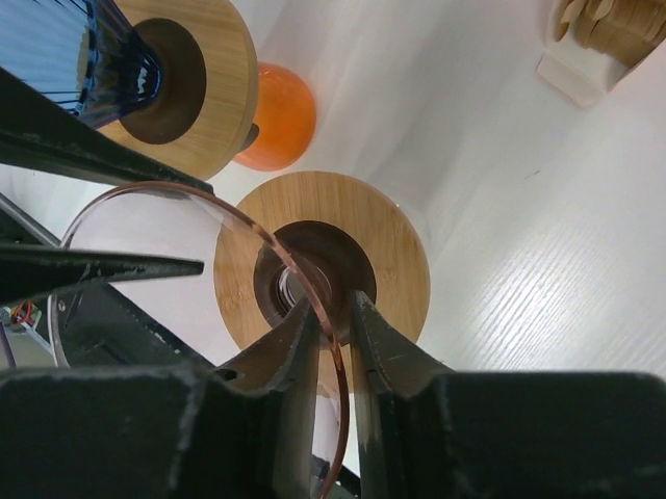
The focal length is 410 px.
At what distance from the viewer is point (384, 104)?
0.33 metres

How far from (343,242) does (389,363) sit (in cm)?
12.6

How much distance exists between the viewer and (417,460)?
43 millimetres

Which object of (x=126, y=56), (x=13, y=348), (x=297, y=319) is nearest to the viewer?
(x=297, y=319)

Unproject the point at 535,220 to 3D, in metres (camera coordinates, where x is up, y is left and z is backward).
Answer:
(0.023, -0.149, -0.304)

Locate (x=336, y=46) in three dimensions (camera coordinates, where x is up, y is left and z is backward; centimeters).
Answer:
(17.0, 0.1, -33.3)

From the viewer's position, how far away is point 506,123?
0.30 m

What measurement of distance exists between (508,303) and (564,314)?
41mm

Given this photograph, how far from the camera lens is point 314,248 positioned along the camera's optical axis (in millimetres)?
207

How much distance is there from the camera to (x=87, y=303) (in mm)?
461

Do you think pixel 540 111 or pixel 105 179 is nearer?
pixel 105 179

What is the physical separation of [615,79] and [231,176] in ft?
1.02

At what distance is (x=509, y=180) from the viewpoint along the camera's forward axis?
0.31 m

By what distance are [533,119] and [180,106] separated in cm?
24.1

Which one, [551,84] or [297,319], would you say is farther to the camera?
[551,84]

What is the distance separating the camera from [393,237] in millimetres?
197

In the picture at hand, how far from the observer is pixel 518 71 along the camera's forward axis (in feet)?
0.96

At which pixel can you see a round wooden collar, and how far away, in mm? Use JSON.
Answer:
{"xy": [390, 244], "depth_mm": 198}
